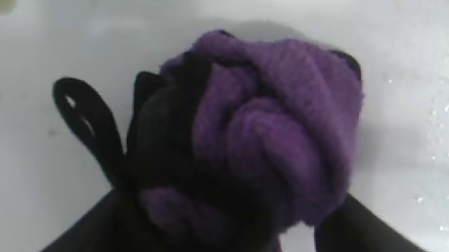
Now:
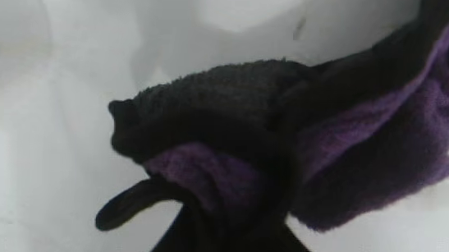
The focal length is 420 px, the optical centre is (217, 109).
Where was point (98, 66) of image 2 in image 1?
out of view
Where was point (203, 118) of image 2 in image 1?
moved
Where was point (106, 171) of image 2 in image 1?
out of view
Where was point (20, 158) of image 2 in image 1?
out of view
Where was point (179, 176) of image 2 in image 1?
moved
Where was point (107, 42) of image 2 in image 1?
out of view
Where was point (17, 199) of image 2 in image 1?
out of view
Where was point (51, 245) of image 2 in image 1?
out of view
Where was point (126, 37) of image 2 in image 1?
out of view
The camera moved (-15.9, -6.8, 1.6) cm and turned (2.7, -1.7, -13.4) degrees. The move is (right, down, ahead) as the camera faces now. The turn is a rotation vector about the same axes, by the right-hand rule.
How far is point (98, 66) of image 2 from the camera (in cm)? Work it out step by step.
In image 1: out of view, so can't triangulate
Estimated depth: about 17.9 cm
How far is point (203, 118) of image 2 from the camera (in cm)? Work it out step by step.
In image 1: it moved, so can't triangulate
Estimated depth: about 10.3 cm
